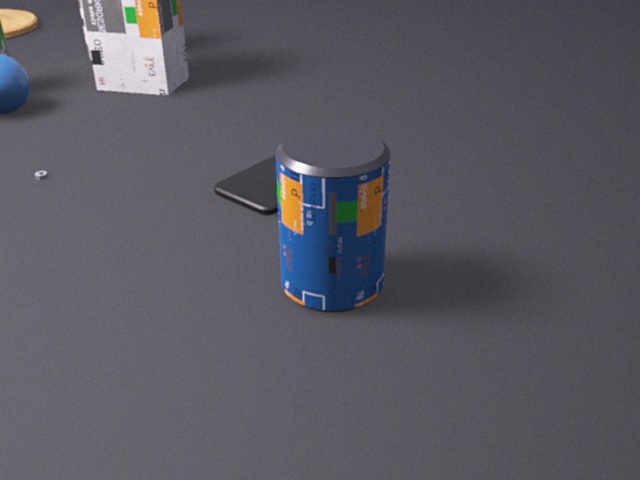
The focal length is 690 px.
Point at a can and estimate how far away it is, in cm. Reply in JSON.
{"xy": [332, 216], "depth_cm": 43.3}
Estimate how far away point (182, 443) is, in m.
0.380
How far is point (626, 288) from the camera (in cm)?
50.1
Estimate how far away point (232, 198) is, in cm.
60.9
